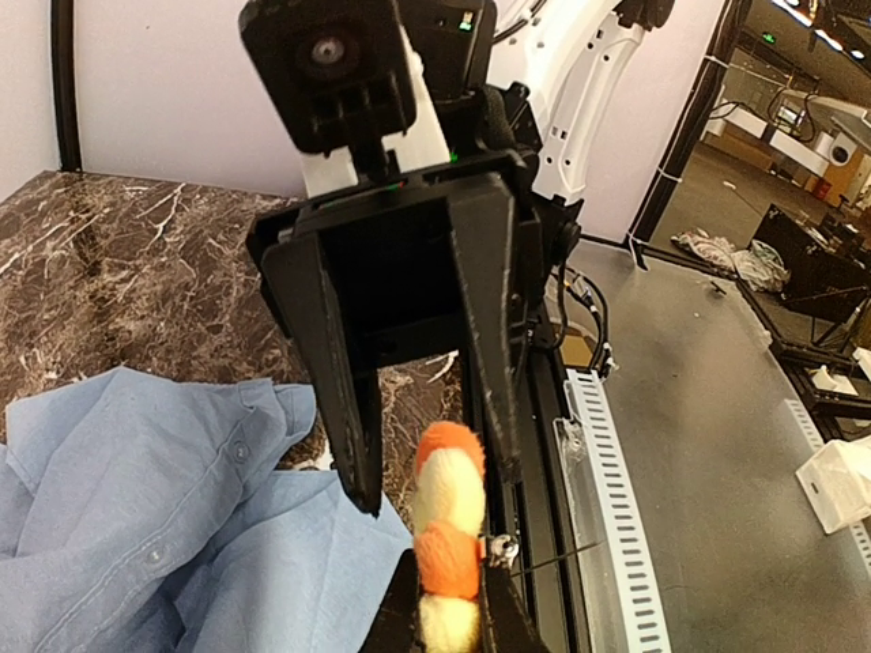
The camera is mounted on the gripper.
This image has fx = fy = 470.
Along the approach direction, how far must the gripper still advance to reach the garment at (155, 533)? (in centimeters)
5.8 centimeters
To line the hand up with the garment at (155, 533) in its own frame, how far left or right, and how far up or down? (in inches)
5.0 inches left and 2.8 inches down
